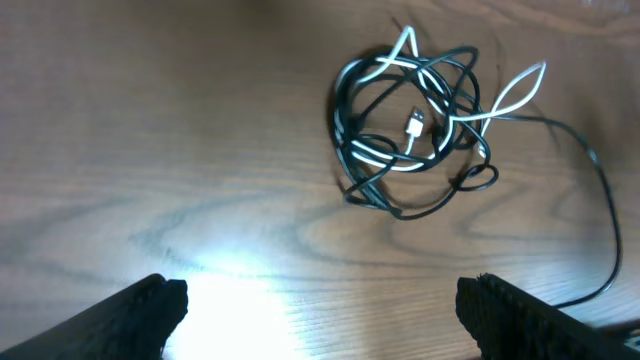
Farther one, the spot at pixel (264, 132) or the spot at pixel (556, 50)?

The spot at pixel (556, 50).

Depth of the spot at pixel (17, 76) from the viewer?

Depth: 220 millimetres.

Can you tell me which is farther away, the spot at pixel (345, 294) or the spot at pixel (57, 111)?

the spot at pixel (345, 294)

